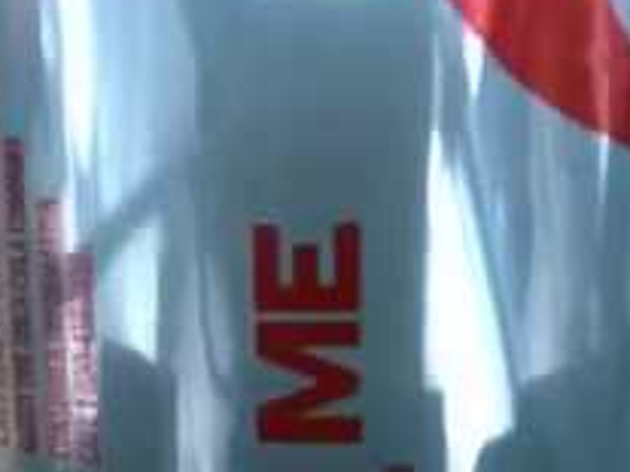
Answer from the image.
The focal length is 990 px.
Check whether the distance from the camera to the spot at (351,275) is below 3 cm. no
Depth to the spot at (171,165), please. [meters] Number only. 0.067
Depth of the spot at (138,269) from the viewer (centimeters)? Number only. 6.8
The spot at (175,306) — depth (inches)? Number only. 2.7
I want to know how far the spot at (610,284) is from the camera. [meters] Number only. 0.072
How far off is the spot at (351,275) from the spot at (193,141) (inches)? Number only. 0.5
